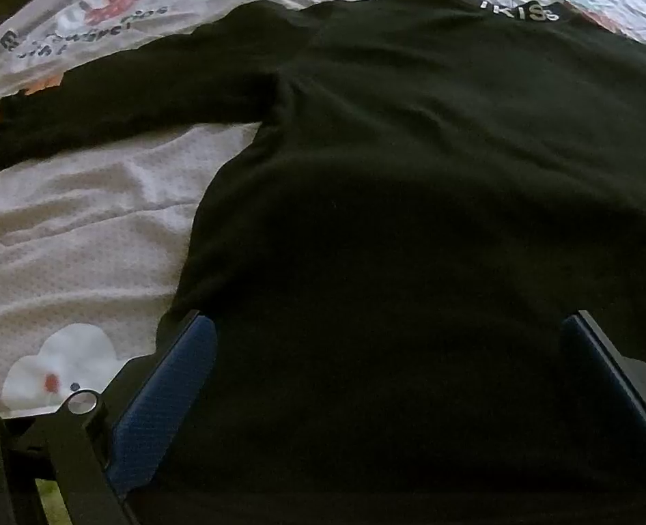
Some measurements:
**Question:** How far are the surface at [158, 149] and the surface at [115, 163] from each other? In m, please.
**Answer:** Somewhere around 0.031 m.

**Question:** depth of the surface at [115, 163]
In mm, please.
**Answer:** I'd estimate 250 mm.

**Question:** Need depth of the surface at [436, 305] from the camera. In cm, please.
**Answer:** Around 18.4 cm.

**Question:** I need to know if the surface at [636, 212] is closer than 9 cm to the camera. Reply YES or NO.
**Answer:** NO

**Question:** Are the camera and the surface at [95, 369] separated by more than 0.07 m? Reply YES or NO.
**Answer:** YES

